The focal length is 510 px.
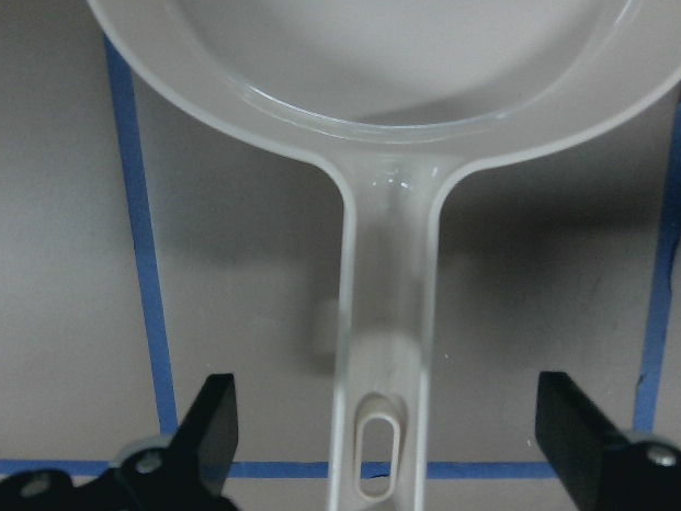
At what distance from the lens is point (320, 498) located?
0.27 meters

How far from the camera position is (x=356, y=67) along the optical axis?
0.21m

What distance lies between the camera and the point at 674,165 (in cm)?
21.6

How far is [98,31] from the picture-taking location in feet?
0.71

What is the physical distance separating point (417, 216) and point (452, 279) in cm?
6.1

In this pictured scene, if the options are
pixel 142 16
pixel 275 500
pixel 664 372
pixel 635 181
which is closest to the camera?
pixel 142 16

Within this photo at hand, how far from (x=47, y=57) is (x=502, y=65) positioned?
191 millimetres

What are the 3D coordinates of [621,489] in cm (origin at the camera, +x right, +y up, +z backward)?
(4.4, -3.7, -7.9)

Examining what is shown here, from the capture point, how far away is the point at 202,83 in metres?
0.20

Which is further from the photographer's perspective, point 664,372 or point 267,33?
point 664,372

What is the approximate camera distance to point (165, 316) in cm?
24.6

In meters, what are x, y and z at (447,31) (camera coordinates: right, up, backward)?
(0.043, 0.090, -0.205)

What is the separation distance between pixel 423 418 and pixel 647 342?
121 mm

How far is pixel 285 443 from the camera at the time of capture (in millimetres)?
259

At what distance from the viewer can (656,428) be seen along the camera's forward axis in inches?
9.71

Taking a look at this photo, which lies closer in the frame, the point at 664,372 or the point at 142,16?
the point at 142,16

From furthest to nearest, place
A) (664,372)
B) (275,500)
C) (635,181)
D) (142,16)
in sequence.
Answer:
(275,500) → (664,372) → (635,181) → (142,16)

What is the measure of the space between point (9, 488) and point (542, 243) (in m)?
0.21

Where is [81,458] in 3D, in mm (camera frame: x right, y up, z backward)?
(-135, -106, -268)

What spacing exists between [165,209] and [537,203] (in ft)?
0.55

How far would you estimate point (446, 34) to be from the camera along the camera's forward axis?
8.07 inches

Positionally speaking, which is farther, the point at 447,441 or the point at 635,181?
the point at 447,441

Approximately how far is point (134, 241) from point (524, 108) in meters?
0.18
